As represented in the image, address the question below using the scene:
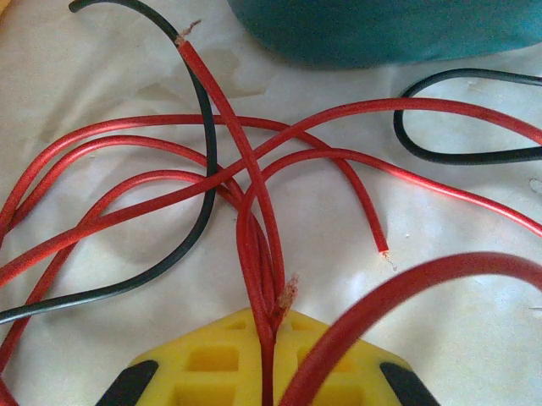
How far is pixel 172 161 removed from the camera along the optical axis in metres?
0.113

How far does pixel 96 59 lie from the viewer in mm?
124

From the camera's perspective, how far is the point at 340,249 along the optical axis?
0.106 m

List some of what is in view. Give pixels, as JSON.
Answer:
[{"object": "black strand", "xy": [208, 203]}, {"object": "red strands", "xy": [398, 102]}]

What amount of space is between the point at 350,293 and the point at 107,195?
0.081 metres

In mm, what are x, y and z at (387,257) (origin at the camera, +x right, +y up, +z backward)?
(39, -17, -106)

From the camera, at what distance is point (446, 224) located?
0.363 ft

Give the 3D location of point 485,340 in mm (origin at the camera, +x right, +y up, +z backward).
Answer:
(67, -41, -100)

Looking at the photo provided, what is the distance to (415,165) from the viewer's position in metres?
0.117

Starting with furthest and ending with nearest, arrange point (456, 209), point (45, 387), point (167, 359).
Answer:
point (456, 209)
point (45, 387)
point (167, 359)

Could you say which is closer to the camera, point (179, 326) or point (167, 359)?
point (167, 359)

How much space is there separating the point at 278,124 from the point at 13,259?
0.310ft

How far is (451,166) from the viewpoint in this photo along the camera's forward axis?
0.385 ft

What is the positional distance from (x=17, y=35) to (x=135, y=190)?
0.081m

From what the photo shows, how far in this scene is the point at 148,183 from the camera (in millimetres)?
110

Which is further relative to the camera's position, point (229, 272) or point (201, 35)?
point (201, 35)

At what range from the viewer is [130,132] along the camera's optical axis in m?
0.115

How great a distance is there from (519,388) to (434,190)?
0.207 ft
